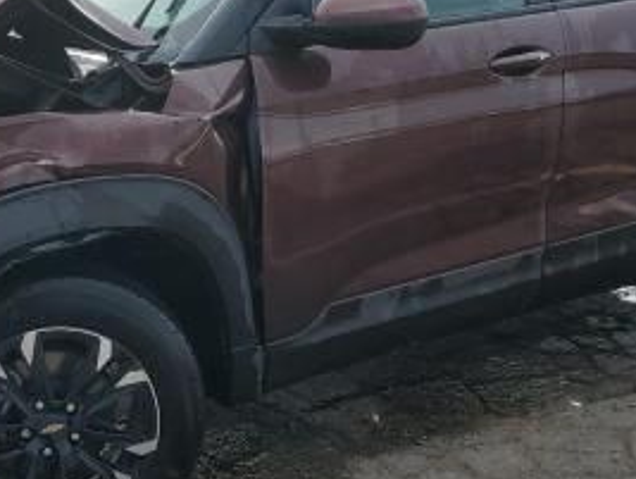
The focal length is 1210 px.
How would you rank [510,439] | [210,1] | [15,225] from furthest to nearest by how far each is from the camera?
[510,439], [210,1], [15,225]

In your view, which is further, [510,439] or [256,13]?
[510,439]

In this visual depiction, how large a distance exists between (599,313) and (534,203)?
1485 millimetres

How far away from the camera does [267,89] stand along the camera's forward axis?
121 inches

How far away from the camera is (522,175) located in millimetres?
3730

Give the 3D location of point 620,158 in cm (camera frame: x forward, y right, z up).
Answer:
(403, 96, 26)

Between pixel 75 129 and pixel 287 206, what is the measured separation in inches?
25.3

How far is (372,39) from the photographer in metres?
3.02

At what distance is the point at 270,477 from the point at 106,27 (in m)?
1.45

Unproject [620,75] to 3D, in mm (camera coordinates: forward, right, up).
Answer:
(3933, 937, 517)

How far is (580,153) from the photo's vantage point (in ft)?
12.7

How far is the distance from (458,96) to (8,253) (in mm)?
1432

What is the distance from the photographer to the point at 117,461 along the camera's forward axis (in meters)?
2.97

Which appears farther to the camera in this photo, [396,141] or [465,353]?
[465,353]

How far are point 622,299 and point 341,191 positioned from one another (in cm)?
244

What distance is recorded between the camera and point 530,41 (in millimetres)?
3666

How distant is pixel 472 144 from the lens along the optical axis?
3.55m

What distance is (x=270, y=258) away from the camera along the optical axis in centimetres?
317

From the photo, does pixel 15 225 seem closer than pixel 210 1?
Yes

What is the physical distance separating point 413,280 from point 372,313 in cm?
17

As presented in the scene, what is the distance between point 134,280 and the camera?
306cm

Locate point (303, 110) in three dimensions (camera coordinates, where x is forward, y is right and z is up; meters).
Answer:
(3.14, -0.04, 0.33)

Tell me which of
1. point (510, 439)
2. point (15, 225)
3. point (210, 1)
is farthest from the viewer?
point (510, 439)
